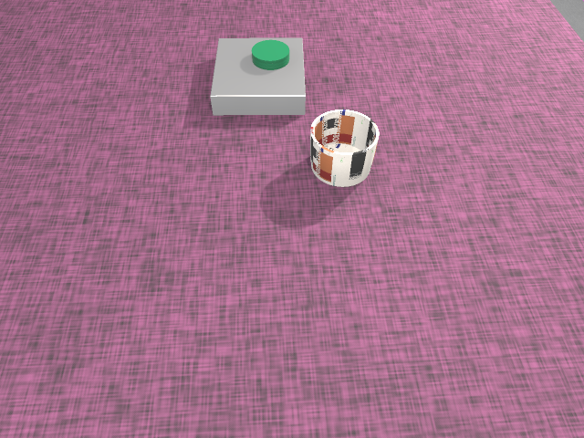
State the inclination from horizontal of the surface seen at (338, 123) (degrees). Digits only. 88
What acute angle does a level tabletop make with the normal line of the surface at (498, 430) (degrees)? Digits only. 90
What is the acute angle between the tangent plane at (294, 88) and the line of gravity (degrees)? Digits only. 90
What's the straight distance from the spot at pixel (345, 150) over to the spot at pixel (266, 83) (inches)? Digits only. 3
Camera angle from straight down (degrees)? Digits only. 39
